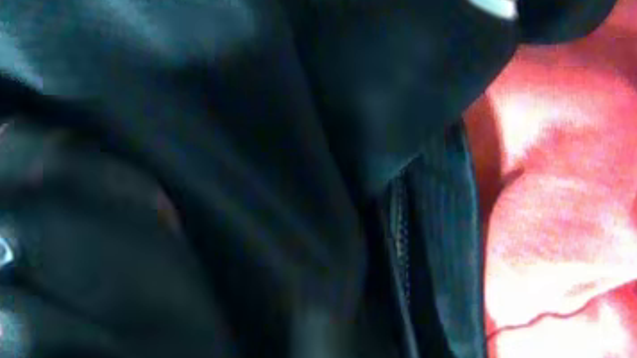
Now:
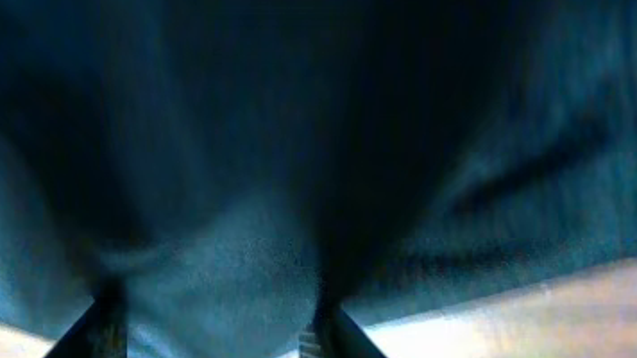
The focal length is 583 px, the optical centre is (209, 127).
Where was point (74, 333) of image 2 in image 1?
on the gripper
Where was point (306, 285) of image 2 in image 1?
out of view
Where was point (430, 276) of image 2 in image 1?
out of view
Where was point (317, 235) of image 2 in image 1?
out of view
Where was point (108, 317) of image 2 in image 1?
on the gripper
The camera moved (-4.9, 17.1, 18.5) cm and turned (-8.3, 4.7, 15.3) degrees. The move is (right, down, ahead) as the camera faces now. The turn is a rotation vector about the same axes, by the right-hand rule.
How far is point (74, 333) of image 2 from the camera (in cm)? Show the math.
Match in image 1: it moves with the camera, so can't triangulate
Depth by eye ≈ 7.9 cm
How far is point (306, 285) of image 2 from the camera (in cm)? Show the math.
Match in image 1: out of view, so can't triangulate
Depth by eye ≈ 10.0 cm
